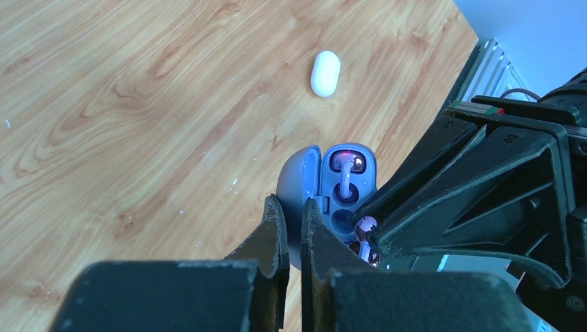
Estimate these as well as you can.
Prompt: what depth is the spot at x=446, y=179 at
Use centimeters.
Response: 12.4 centimeters.

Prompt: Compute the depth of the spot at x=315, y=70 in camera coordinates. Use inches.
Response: 16.5 inches.

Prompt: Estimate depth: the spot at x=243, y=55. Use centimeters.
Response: 38.7 centimeters.

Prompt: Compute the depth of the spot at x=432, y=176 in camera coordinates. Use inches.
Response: 5.4 inches.

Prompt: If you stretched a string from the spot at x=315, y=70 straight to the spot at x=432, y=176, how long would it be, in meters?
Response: 0.318 meters.

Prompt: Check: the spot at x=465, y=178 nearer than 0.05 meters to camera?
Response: No.

